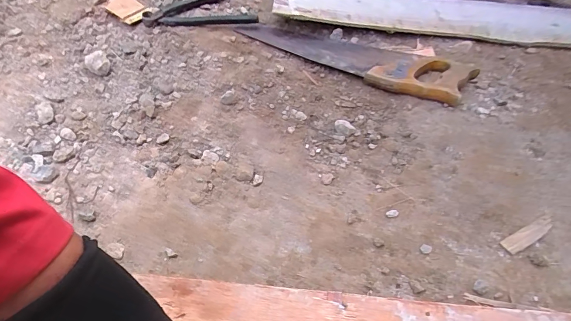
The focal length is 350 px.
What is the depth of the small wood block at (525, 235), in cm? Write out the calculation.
Edges: (503, 248), (552, 219)
Physical size ≈ 7.9 cm
Size in pixels = sqrt((552 - 503)^2 + (248 - 219)^2) = 57 px
Distance = focal length * physical size / size in pixels = 350 * 7.9 / 57 = 48.5 cm
